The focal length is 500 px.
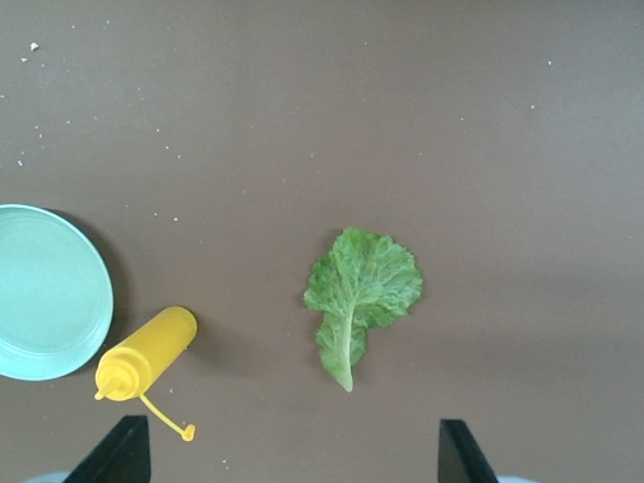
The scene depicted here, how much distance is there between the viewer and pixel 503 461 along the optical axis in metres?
0.57

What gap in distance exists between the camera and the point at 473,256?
533mm

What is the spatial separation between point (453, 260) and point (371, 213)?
0.10 metres

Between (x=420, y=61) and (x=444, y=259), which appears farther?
(x=444, y=259)

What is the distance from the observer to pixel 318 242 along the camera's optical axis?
0.54 metres

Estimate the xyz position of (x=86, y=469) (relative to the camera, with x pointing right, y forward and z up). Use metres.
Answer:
(-0.057, 0.118, -0.055)

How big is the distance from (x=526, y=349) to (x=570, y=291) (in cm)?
8.1

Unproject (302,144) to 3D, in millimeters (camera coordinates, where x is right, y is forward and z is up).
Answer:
(-20, 522, 102)

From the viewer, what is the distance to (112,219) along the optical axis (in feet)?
1.78

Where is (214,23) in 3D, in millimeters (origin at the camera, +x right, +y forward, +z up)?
(-109, 506, 222)

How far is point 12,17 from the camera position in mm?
513

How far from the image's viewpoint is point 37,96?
1.723 feet

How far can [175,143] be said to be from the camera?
1.729 ft

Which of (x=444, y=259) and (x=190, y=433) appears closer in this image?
(x=190, y=433)

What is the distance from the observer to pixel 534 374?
55.1 centimetres

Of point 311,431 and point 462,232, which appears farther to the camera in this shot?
point 311,431

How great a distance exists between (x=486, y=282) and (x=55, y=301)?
1.580ft

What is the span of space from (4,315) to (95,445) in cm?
18.6

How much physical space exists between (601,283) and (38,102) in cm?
63.6

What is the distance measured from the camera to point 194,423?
580 mm

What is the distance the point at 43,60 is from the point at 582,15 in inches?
21.75
